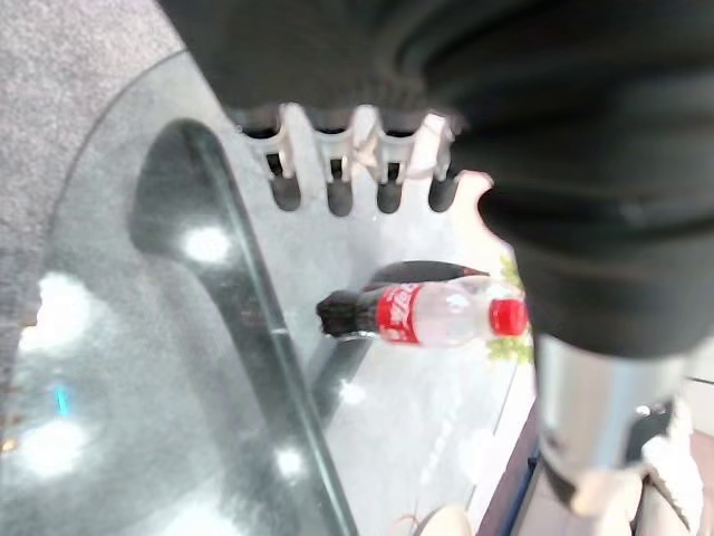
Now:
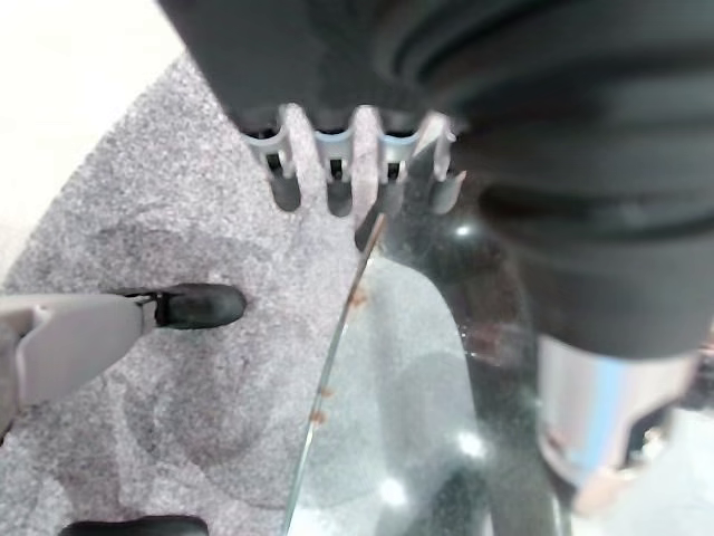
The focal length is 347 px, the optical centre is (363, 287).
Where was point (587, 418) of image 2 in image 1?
on the gripper
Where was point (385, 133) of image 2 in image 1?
on the gripper
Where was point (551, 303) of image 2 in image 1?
on the gripper
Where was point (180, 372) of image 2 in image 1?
out of view
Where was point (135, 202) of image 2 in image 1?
out of view
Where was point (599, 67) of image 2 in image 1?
on the gripper
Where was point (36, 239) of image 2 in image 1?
out of view
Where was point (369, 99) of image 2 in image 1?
on the gripper
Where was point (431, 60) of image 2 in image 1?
on the gripper
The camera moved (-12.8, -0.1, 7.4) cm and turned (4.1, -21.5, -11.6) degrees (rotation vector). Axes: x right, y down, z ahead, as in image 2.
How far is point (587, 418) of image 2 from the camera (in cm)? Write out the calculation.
Match in image 1: it moves with the camera, so can't triangulate
Depth ≈ 6.1 cm
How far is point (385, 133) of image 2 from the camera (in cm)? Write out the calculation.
Match in image 1: it moves with the camera, so can't triangulate
Depth ≈ 13.2 cm
